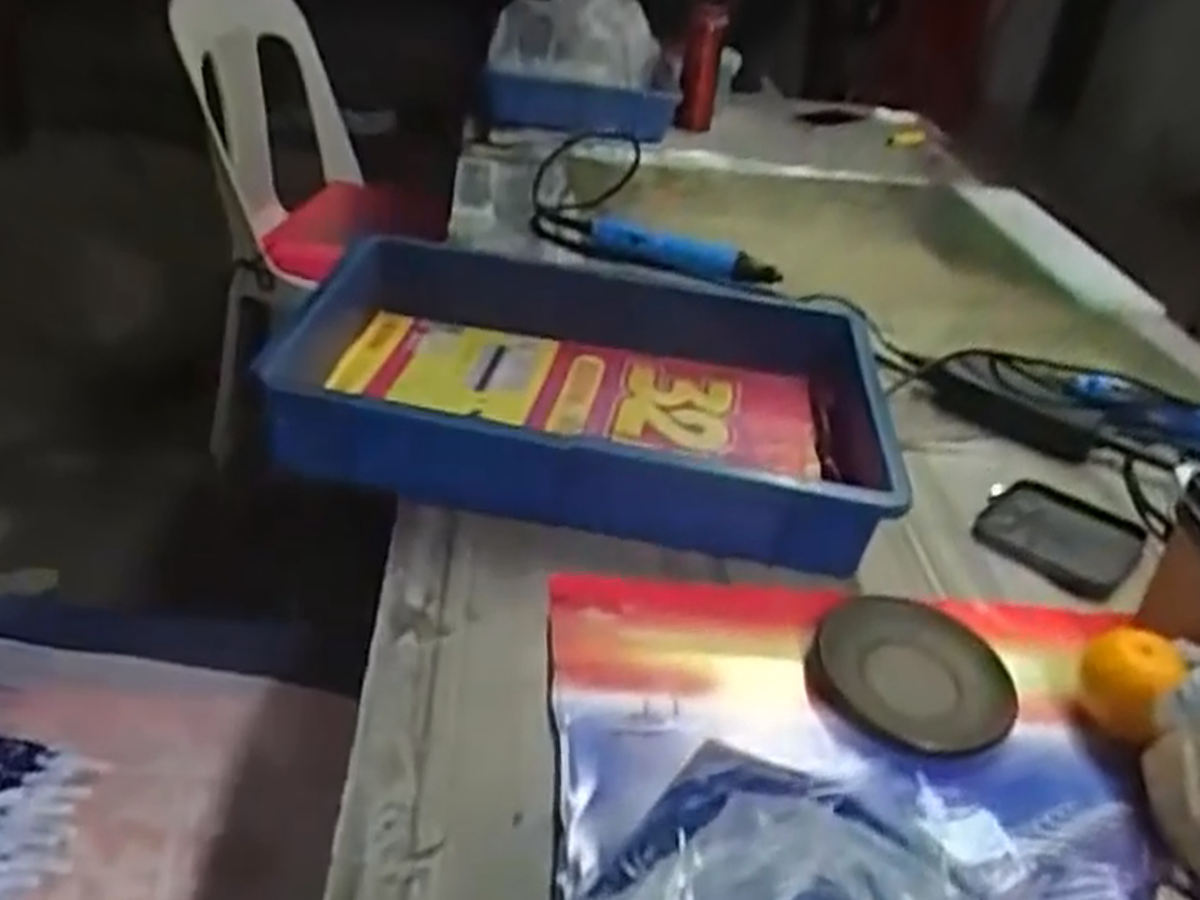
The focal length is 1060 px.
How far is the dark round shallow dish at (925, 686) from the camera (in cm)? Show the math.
Opposite edges: (815, 627), (1014, 726)
True span ≈ 13.0 cm
Span in pixels = √((1014 − 815)² + (726 − 627)²) = 222 px
Depth = focal length × true span / span in pixels = 1060 × 13.0 / 222 = 62.1 cm
